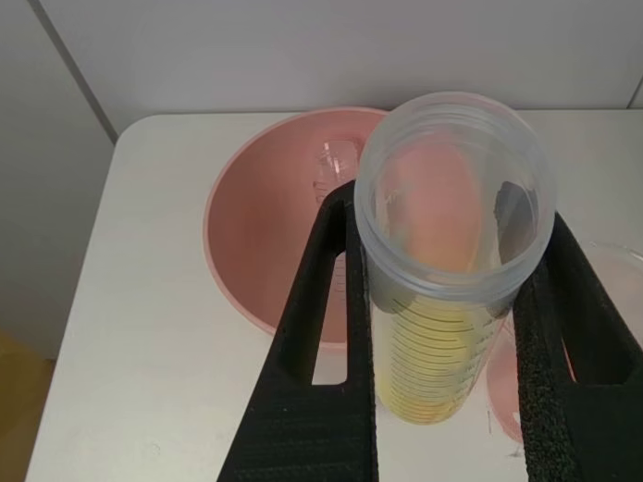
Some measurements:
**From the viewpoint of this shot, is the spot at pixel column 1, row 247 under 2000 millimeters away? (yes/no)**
yes

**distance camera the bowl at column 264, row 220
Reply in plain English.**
The depth is 372 millimeters.

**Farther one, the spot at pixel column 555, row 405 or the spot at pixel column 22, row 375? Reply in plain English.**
The spot at pixel column 22, row 375 is more distant.

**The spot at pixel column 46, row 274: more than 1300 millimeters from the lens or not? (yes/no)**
no

